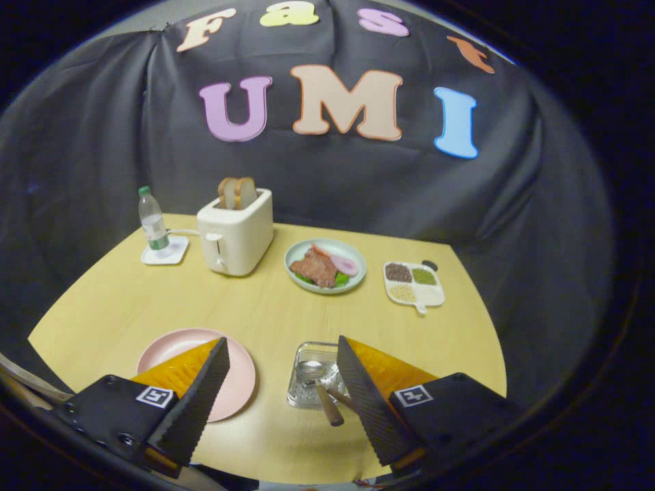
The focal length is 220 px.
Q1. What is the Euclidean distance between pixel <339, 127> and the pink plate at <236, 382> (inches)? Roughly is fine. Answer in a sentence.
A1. In the real scene, pixel <339, 127> and the pink plate at <236, 382> are separated by 31 in, point to point.

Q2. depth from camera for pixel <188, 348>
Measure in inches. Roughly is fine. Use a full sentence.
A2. The distance from the camera to pixel <188, 348> comes out to 12 in.

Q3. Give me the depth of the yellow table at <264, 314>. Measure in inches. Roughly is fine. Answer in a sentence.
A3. In camera coordinates, the yellow table at <264, 314> has a depth of 17 in.

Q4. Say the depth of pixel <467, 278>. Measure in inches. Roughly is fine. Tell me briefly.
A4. The z-distance from the camera to pixel <467, 278> is 24 in.

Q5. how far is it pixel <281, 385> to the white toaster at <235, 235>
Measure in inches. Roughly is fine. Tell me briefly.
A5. Straight-line distance, pixel <281, 385> to the white toaster at <235, 235>: 13 in.

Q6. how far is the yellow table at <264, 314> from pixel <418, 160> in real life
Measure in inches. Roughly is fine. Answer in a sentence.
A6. The straight-line distance between pixel <418, 160> and the yellow table at <264, 314> is 27 in.

